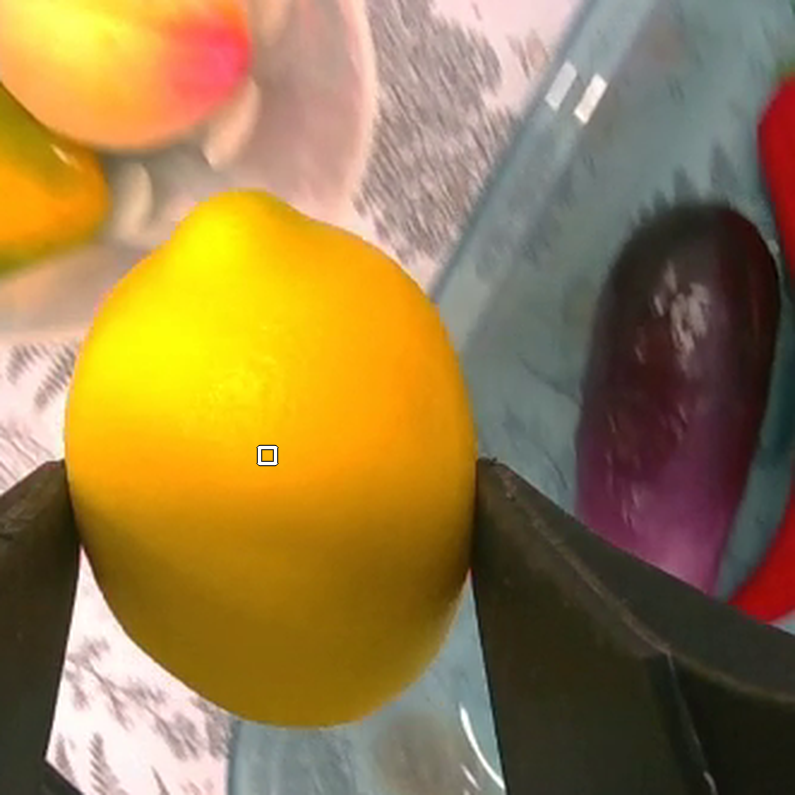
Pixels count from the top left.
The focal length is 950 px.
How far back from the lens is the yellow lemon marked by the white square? 11.7 centimeters
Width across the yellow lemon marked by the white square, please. 5.6 centimeters
